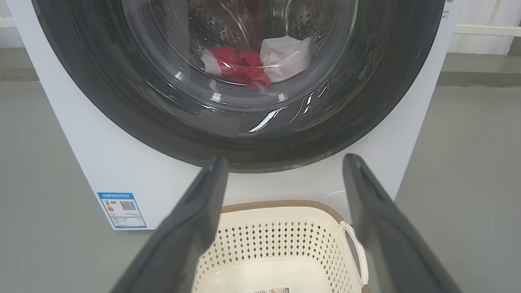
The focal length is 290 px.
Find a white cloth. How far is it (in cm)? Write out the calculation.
Location: (286, 51)
Opposite edges: (261, 61), (310, 54)
Apparent span = sqrt((310 - 261)^2 + (61 - 54)^2) = 49 px
Real span ≈ 8.7 cm
Depth = focal length * real span / apparent span = 290 * 8.7 / 49 = 51.5 cm
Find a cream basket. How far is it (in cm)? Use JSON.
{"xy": [280, 248], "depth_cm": 55.0}
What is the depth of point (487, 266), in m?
0.543
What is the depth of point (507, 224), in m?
0.627
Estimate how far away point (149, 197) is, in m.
0.539
